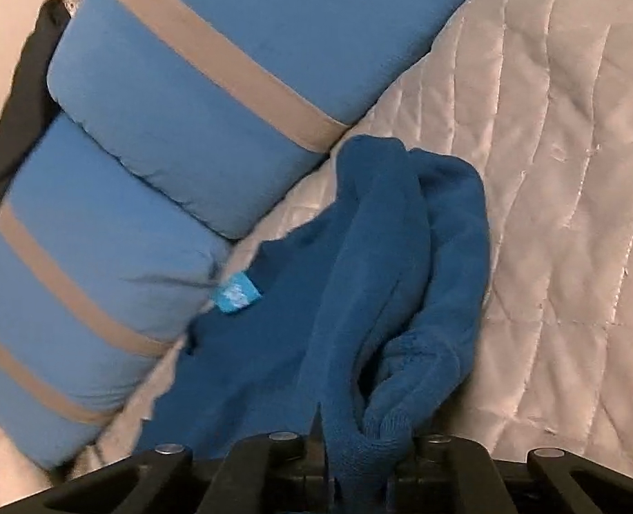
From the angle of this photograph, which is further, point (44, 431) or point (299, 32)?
point (44, 431)

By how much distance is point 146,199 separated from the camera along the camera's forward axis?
0.59 m

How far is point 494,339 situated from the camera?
239mm

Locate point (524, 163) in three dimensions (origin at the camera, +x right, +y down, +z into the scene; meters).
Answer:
(0.117, -0.055, 0.274)

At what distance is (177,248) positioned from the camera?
599 millimetres

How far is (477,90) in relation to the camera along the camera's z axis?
0.34 meters

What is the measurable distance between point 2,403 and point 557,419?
853mm

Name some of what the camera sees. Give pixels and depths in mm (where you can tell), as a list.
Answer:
- sweater [398, 292]
- light blue label [235, 292]: 485 mm

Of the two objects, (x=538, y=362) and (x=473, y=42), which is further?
(x=473, y=42)

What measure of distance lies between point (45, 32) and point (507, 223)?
60.3cm

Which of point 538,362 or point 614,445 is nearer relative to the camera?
point 614,445

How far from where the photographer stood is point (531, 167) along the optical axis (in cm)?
26.7

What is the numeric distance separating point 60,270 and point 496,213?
56.3cm

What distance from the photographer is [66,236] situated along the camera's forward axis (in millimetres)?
610

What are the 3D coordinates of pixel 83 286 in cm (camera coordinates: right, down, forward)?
(-30.6, 3.5, 62.7)

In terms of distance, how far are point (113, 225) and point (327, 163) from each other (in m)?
0.27

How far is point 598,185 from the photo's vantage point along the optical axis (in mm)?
214

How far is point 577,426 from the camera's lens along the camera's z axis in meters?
0.18
